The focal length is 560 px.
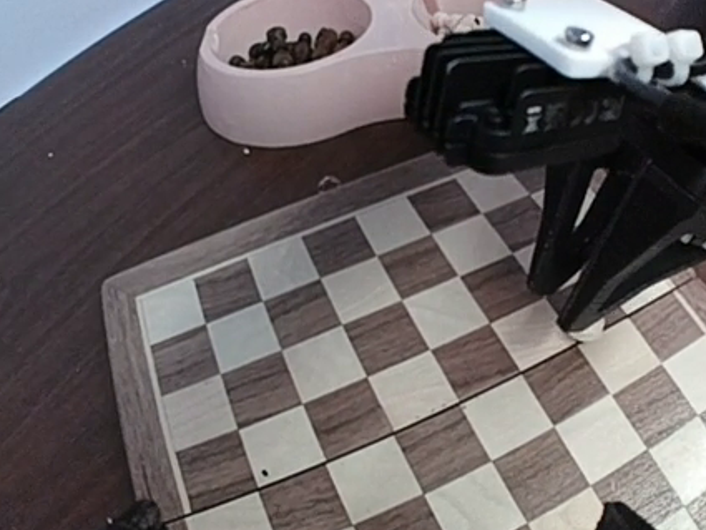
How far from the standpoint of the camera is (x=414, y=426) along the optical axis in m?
0.226

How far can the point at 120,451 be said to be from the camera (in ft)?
0.847

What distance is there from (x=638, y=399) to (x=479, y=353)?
0.075 meters

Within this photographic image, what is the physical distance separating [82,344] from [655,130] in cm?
30.3

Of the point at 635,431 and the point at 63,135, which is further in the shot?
the point at 63,135

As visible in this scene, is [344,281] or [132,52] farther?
[132,52]

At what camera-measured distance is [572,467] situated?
0.206m

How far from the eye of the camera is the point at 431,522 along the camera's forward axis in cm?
20.2

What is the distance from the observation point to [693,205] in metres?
0.142

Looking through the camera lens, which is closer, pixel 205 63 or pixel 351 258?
pixel 351 258

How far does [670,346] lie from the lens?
0.753 feet

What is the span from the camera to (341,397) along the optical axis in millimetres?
238

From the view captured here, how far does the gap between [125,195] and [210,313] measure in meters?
0.149

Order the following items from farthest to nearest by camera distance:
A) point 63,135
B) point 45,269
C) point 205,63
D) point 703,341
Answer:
point 63,135 > point 205,63 > point 45,269 > point 703,341

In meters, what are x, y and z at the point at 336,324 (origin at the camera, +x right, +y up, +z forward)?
(-0.008, -0.028, 0.260)

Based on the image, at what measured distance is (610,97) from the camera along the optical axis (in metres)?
0.118

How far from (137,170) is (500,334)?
280 millimetres

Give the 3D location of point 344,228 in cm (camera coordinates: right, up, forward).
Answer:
(-0.4, 1.9, 29.5)

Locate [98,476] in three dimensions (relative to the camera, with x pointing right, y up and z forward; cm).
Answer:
(-12.9, -10.7, 25.1)

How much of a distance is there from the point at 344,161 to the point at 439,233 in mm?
104

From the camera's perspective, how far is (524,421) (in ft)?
0.726

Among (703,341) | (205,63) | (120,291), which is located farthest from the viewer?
(205,63)
